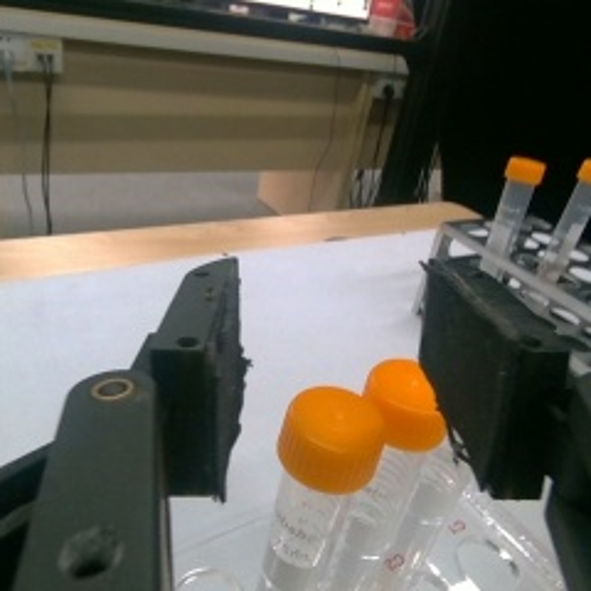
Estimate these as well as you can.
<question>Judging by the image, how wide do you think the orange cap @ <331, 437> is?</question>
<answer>about 2.0cm</answer>
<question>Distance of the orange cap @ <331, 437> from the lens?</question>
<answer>about 10.4cm</answer>
